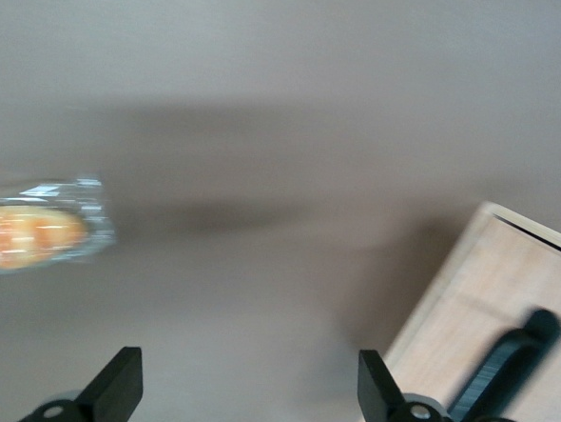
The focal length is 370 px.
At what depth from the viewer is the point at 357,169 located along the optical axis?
0.471 metres

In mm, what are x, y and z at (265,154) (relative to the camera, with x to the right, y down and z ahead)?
(-17, -65, 429)

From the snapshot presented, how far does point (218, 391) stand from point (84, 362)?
7.60 inches

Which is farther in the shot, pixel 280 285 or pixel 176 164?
pixel 280 285

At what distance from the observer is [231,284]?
0.481 metres

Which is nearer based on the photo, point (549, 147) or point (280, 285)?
point (280, 285)

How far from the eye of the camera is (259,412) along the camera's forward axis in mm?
584

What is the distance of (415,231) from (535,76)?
25.6cm

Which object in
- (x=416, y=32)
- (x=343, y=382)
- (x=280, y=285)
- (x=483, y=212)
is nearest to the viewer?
(x=416, y=32)

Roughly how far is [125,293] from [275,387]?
0.934ft

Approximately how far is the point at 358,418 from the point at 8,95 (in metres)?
0.710

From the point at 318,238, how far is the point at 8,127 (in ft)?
1.186

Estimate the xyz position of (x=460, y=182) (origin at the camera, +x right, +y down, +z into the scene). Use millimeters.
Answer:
(256, -40, 528)

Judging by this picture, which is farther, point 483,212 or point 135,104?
point 483,212

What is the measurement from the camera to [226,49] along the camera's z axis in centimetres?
37.5

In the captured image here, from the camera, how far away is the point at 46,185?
37.0 centimetres

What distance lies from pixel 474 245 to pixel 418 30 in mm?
304

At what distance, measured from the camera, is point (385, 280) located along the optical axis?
55.8 cm

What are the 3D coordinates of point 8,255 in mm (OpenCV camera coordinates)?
(-268, 44, 355)

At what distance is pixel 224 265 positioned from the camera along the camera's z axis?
0.468 m

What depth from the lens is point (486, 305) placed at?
49.4cm

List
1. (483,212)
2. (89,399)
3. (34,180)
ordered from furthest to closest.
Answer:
1. (483,212)
2. (34,180)
3. (89,399)

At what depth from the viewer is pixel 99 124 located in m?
0.365
